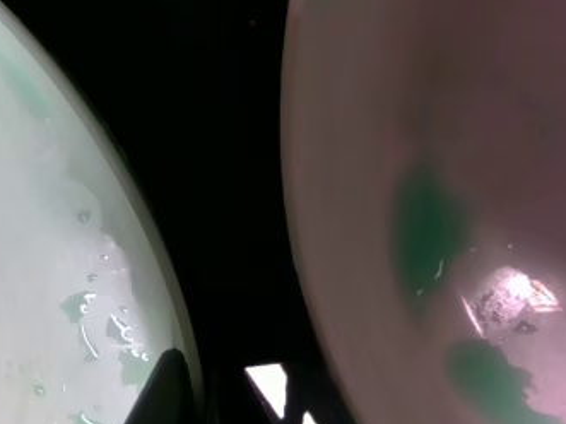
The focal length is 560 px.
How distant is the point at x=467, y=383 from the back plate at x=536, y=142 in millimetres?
around 38 millimeters

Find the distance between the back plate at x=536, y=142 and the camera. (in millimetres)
around 80 millimeters

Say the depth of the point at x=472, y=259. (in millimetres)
around 86 millimeters

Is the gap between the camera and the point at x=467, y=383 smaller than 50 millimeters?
nope

